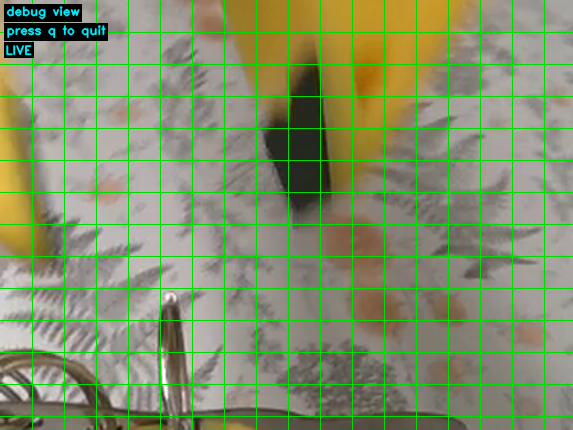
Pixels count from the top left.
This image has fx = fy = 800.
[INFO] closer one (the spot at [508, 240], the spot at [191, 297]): spot at [191, 297]
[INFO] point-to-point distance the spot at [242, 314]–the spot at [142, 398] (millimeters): 66
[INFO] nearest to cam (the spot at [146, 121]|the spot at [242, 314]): spot at [242, 314]
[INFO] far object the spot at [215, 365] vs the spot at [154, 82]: spot at [154, 82]
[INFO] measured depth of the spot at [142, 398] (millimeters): 336
